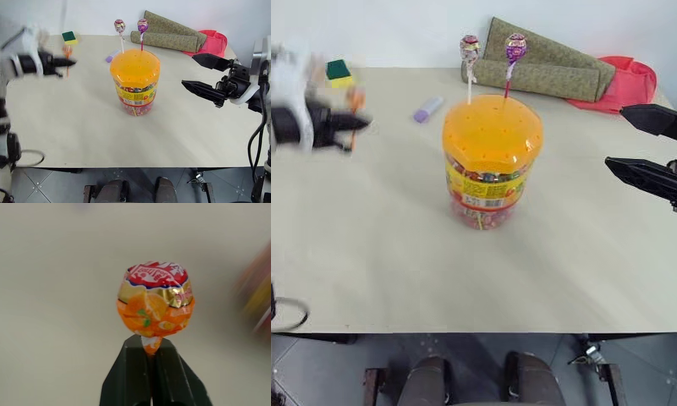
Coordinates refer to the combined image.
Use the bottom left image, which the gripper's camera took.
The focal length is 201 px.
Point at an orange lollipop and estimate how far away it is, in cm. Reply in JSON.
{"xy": [155, 303], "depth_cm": 6.9}
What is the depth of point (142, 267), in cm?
7.8
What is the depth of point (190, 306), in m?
0.074
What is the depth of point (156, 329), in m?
0.071
